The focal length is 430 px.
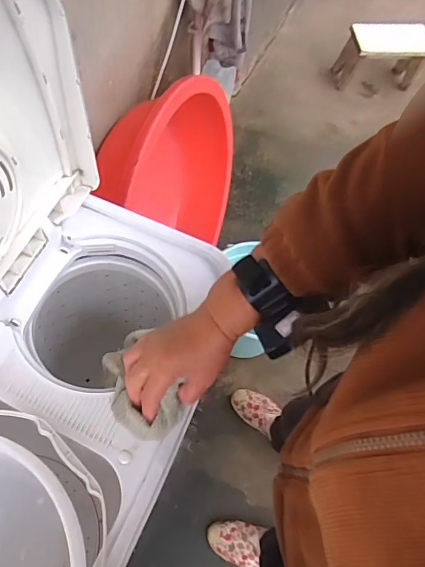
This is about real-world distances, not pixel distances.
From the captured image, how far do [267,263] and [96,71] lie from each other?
68.4 centimetres

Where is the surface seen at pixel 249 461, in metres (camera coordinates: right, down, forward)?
(0.093, 0.516, 1.233)

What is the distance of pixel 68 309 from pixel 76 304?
0.060ft

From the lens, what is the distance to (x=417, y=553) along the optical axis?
0.685ft

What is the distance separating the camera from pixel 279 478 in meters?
0.479

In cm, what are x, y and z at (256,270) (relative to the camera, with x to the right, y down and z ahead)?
(3.6, -0.9, 42.6)

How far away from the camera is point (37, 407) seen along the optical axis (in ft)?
1.540

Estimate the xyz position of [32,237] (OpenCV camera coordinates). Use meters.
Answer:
(-0.243, -0.059, 0.542)

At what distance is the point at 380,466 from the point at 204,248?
0.415 metres

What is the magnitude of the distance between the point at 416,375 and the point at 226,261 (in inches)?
15.38

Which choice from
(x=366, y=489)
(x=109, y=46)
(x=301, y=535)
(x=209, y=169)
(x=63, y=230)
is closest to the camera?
(x=366, y=489)

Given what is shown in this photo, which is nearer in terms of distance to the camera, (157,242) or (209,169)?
(157,242)

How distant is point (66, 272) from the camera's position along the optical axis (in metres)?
0.627

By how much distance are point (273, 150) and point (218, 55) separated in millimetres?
695

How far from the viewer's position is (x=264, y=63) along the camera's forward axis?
2.193 meters

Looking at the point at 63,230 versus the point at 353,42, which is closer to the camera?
the point at 63,230

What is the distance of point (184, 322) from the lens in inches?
19.03

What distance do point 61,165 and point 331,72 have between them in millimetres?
1991

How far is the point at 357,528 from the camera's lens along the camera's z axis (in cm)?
23.9

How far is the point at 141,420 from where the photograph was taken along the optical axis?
0.452 meters

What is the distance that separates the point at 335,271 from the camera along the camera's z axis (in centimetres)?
41.7

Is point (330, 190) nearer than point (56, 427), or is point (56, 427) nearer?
point (330, 190)

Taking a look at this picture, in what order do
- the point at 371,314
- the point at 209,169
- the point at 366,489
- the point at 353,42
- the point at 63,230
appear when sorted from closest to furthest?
the point at 366,489
the point at 371,314
the point at 63,230
the point at 209,169
the point at 353,42
